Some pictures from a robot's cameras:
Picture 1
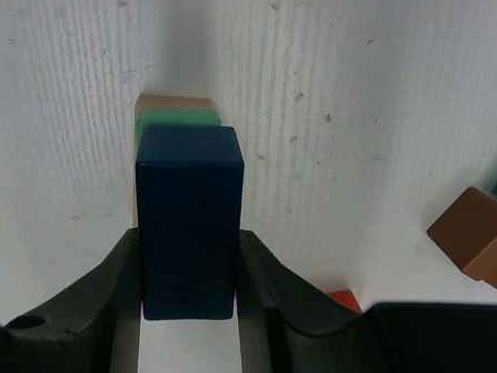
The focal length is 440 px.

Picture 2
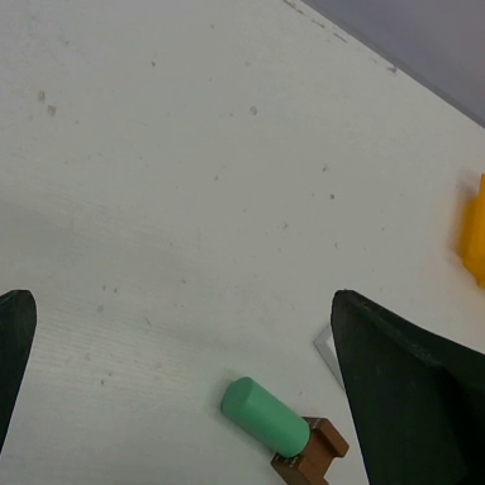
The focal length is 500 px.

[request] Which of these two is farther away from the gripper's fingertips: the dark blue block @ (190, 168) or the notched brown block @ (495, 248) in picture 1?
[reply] The notched brown block.
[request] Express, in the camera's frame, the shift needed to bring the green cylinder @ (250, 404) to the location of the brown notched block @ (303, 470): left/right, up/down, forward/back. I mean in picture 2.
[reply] Right: 3.7cm; down: 4.7cm; forward: 0.7cm.
